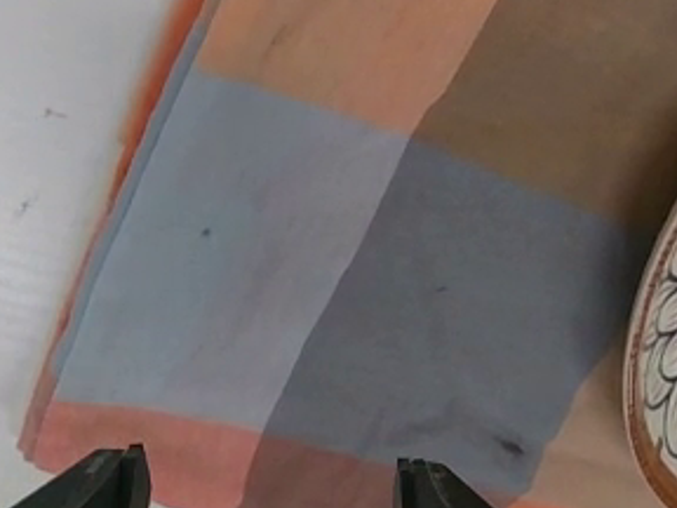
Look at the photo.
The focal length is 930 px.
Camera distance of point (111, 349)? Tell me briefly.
Depth: 26.1 cm.
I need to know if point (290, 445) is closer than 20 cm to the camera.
No
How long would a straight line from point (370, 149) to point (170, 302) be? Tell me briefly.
7.0 cm
